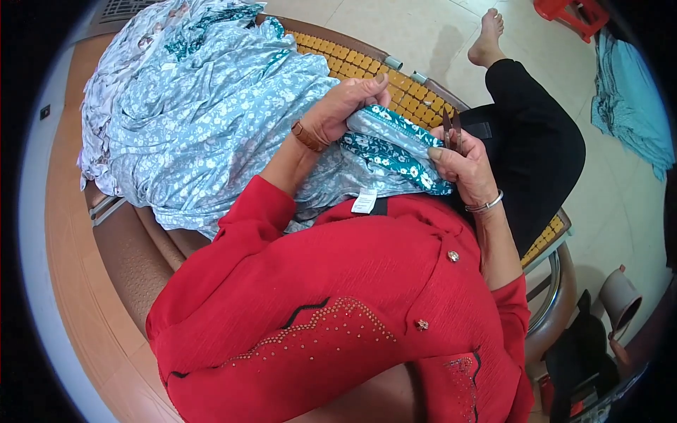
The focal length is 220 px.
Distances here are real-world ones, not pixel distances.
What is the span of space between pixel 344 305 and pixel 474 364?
0.124 meters

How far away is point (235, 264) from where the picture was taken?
0.486 feet

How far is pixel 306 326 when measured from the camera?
11.7 cm

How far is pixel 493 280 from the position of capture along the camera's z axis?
0.834ft

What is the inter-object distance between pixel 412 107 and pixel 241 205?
1.161ft

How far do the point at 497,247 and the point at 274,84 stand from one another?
395mm

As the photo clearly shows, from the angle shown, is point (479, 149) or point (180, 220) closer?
point (479, 149)

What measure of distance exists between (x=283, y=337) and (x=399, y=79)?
45.6 centimetres

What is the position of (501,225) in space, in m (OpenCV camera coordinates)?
(0.199, 0.010, 0.234)

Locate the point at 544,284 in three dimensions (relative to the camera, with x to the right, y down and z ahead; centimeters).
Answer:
(55.6, 18.9, 41.1)

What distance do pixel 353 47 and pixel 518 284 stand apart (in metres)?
0.533

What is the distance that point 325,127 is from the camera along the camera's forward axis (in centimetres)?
24.1

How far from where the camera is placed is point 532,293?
16.78 inches

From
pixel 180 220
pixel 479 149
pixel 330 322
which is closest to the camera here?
pixel 330 322

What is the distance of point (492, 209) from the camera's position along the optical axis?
230 millimetres

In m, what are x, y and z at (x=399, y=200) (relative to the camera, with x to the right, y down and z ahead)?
(0.066, -0.023, 0.286)

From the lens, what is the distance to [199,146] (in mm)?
256

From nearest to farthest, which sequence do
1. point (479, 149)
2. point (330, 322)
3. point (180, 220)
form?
point (330, 322), point (479, 149), point (180, 220)

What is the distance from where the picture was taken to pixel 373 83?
208mm

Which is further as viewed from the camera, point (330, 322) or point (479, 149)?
point (479, 149)

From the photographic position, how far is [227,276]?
0.139m

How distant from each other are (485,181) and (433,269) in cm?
13.2
